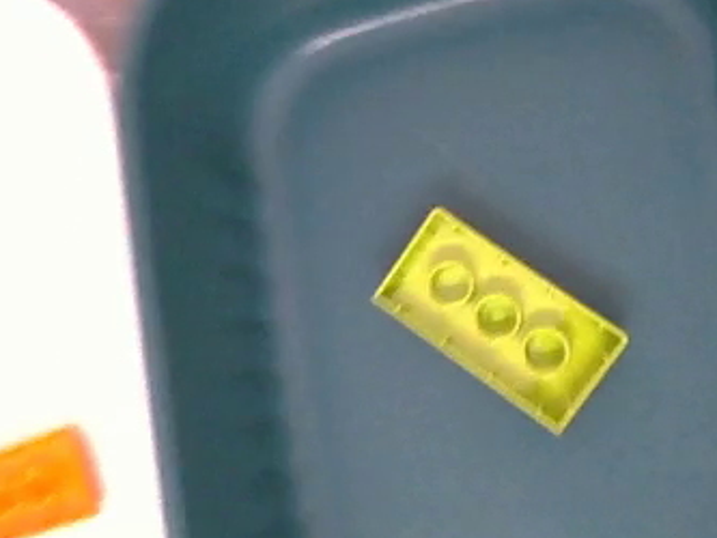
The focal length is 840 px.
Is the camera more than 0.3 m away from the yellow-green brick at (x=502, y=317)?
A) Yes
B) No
B

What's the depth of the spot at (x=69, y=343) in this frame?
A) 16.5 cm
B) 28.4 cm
B

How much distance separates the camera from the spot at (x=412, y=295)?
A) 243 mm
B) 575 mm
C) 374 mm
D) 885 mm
A

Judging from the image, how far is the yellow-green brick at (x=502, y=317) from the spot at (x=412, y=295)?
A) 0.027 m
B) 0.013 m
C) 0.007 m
A

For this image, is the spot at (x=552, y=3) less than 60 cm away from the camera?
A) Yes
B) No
A

